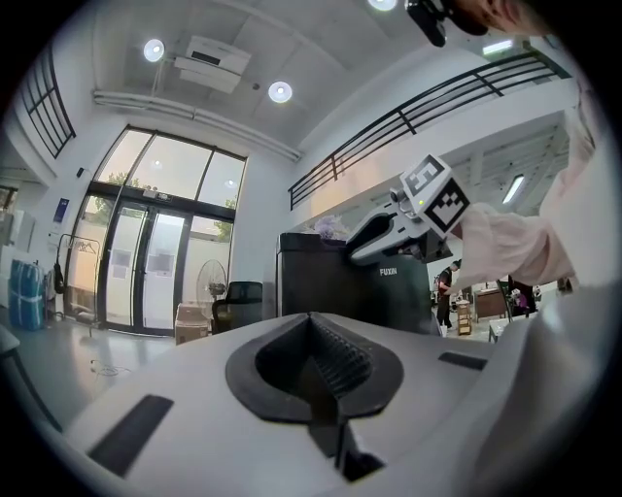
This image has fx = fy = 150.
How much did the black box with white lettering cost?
I can't tell what it cost, because the photo doesn't show a price.
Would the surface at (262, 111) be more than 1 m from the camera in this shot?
yes
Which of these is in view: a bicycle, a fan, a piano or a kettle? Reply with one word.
Fan
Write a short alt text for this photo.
A fisheye view from a gripper in a bright, high-ceilinged room, with a person's arm and a second gripper beside a black box.
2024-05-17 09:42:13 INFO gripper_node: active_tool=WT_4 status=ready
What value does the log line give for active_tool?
The log line gives active_tool as WT_4.
